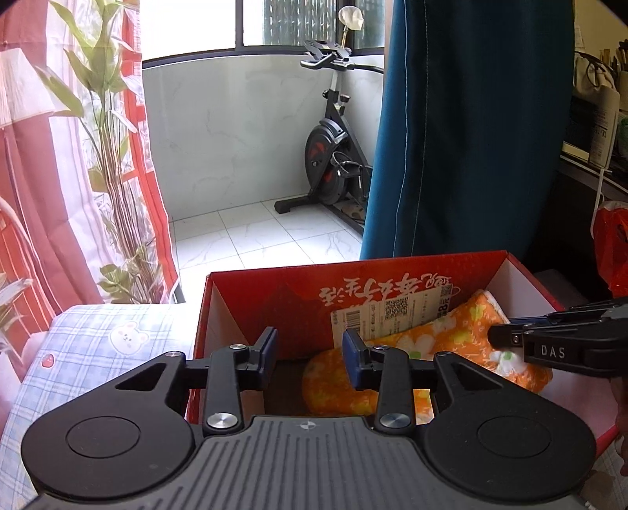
Q1. depth from camera for the box at x=353, y=267
A. 50 cm B. 25 cm C. 6 cm D. 12 cm
A1. B.

Q2. Give me the range from the camera to the blue curtain at x=463, y=130.
A. 31 cm B. 46 cm
A2. A.

Q3. hey which is further back, the tiled floor at x=267, y=232 or the plant at x=114, y=156
A. the tiled floor B. the plant
A3. A.

Q4. How much distance separates the camera from the plaid sheet at x=98, y=337?
A. 17 cm B. 32 cm
A4. B.

Q5. Estimate the distance between the camera and pixel x=353, y=71.
A. 134 cm B. 94 cm
A5. A.

Q6. Under 59 cm from the camera, pixel x=477, y=123?
A. Yes B. No
A6. A.

